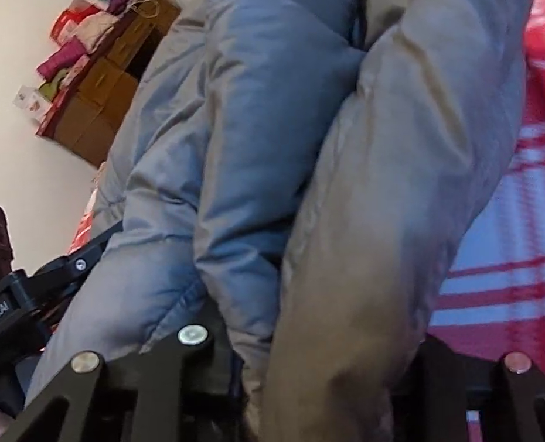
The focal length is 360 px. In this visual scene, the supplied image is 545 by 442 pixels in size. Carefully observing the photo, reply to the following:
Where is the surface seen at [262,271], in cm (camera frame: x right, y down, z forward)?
(-0.3, 1.3, 9.5)

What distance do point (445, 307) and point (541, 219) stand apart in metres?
0.05

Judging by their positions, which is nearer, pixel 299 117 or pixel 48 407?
pixel 48 407

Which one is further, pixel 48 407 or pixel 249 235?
pixel 249 235

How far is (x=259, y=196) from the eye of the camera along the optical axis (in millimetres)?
98

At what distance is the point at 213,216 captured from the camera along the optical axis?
97mm

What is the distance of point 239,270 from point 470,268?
88 millimetres

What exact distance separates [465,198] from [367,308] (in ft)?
0.11

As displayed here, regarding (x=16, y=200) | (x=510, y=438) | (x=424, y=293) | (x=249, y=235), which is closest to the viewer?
(x=510, y=438)

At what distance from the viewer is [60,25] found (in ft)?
5.86

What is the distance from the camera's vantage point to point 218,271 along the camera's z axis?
0.10 meters

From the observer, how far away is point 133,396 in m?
0.07

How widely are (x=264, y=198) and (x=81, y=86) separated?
5.855 ft

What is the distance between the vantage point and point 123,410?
0.236 ft

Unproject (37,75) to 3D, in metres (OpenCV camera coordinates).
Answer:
(-1.484, -0.844, 1.749)

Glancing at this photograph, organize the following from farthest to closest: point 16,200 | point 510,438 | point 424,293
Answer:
1. point 16,200
2. point 424,293
3. point 510,438

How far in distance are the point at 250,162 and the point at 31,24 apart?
2.63 metres

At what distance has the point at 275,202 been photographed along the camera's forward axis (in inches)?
3.88

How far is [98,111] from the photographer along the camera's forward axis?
1559 millimetres

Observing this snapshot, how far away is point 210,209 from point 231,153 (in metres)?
0.02

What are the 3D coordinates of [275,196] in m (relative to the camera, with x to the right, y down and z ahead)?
(0.001, -0.007, 0.099)

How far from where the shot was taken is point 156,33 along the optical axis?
1.91m
